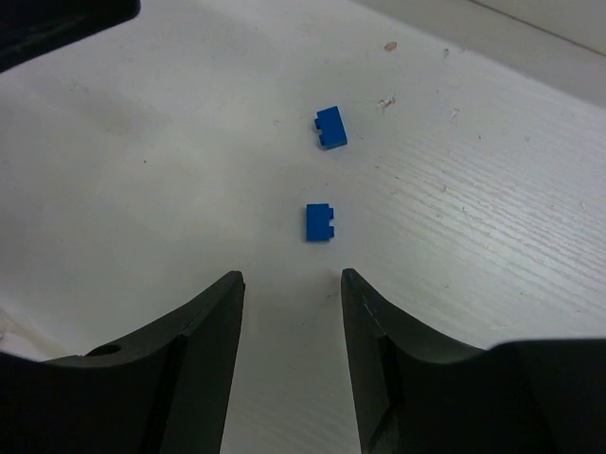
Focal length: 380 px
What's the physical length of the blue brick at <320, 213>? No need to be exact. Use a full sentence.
The longest visible dimension of the blue brick at <320, 213> is 16 mm.

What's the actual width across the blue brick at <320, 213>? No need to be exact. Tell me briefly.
In reality, the blue brick at <320, 213> is 10 mm wide.

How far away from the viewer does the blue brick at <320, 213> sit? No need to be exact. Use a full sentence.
The scene depth at the blue brick at <320, 213> is 160 mm.

